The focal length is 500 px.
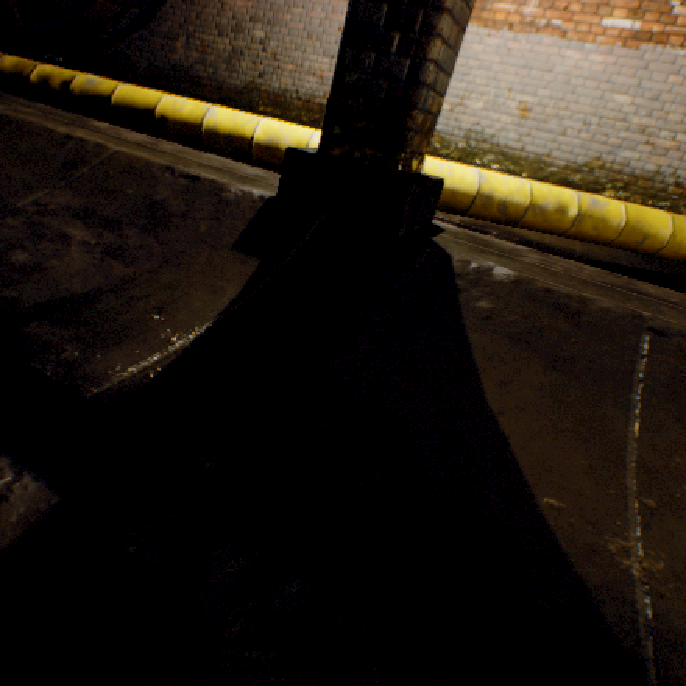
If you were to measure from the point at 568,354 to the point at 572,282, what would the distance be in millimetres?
496

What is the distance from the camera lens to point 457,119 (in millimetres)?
6572

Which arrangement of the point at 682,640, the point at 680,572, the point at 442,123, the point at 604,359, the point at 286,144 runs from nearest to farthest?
1. the point at 682,640
2. the point at 680,572
3. the point at 604,359
4. the point at 286,144
5. the point at 442,123

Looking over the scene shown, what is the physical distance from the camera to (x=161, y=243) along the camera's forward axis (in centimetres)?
198

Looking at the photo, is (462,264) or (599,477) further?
(462,264)

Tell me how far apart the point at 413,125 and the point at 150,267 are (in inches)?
49.4

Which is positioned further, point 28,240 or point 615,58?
point 615,58

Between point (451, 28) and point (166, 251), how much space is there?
152cm

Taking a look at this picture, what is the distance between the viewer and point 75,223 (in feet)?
6.67

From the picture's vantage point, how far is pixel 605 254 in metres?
5.59

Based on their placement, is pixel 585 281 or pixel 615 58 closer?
pixel 585 281

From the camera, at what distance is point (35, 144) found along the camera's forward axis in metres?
2.48

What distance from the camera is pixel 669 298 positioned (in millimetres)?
2294

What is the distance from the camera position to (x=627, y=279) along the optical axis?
97.7 inches

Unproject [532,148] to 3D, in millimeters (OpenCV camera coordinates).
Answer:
(2353, -2485, 6387)

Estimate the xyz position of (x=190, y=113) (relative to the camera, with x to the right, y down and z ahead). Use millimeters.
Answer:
(-1371, -2074, 4203)

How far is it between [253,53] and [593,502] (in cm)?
794

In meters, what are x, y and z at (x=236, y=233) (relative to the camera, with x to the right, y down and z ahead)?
(-0.47, -0.48, 2.07)

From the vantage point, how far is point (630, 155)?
19.9 feet

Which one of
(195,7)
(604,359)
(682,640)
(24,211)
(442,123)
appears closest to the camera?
(682,640)

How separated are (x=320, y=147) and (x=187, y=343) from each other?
1254 mm

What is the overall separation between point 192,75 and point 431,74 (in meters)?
7.20

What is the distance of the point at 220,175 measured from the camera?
2479mm
